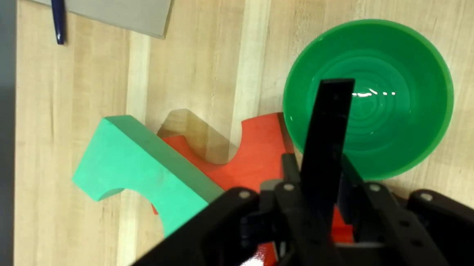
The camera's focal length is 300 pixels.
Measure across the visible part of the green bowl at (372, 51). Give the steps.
True span: about 12.0 cm
Opposite edges: (294, 63), (446, 129)
Apparent span = sqrt((446 - 294)^2 + (129 - 63)^2) = 166 px
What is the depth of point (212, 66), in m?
0.315
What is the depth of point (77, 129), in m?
0.376
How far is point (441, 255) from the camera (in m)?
0.080
